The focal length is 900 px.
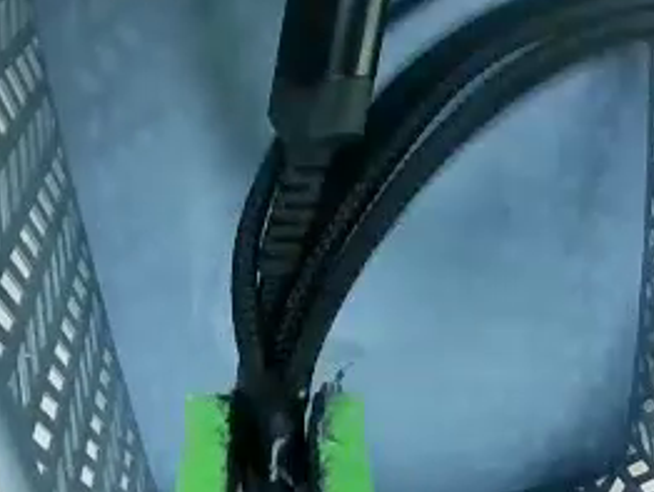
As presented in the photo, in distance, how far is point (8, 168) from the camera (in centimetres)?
21.3

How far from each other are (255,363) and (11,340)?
7.8cm

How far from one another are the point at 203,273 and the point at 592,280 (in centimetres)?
14.7

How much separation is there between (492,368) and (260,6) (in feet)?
0.55

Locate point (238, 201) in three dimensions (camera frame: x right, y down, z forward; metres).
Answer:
(-0.029, -0.015, 0.298)

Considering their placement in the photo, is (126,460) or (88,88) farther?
(126,460)

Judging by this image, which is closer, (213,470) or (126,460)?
(213,470)

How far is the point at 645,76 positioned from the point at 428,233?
96mm

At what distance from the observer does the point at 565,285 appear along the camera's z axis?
335mm

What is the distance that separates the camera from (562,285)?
0.34 m

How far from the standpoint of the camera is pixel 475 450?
0.36m

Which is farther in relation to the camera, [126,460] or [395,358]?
[395,358]

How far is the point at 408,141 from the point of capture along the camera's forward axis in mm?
135

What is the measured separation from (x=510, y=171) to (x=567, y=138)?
0.077ft

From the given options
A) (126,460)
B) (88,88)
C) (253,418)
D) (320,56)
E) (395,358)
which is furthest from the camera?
(395,358)

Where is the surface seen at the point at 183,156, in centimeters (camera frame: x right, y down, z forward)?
(-4.6, -2.9, 28.8)

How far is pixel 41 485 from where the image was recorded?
0.20 metres

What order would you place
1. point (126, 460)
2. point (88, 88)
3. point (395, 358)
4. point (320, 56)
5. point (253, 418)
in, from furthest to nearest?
1. point (395, 358)
2. point (126, 460)
3. point (88, 88)
4. point (253, 418)
5. point (320, 56)

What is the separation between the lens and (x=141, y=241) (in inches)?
11.73

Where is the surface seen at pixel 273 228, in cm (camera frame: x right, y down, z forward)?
(-0.8, -0.3, 13.9)

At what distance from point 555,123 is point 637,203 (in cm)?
5.0

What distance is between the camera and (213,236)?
0.30 metres

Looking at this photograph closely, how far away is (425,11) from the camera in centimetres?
27.8
